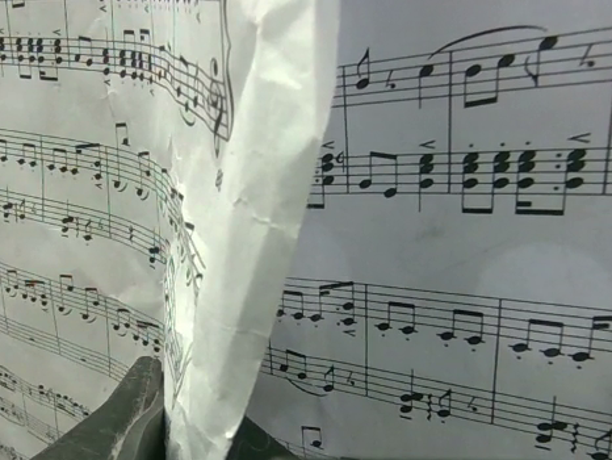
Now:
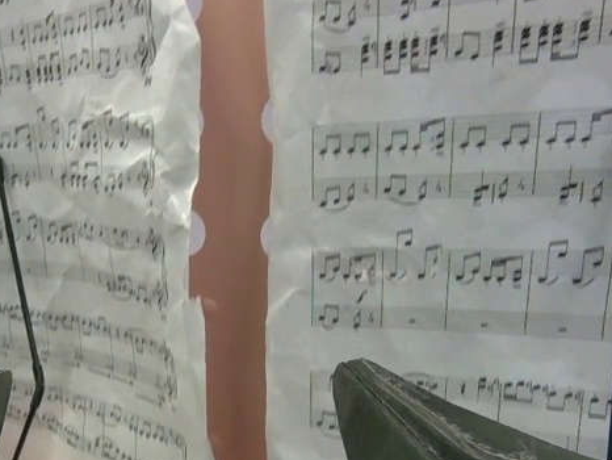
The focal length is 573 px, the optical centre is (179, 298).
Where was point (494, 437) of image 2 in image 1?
on the gripper
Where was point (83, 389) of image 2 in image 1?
out of view
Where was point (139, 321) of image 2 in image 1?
out of view
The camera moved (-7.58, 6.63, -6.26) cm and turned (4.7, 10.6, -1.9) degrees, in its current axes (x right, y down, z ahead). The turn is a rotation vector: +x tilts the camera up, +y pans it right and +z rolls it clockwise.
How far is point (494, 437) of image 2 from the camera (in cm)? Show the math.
In image 1: it moves with the camera, so can't triangulate
Depth ≈ 9.1 cm
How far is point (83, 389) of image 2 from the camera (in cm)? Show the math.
In image 1: out of view, so can't triangulate
Depth ≈ 27.4 cm
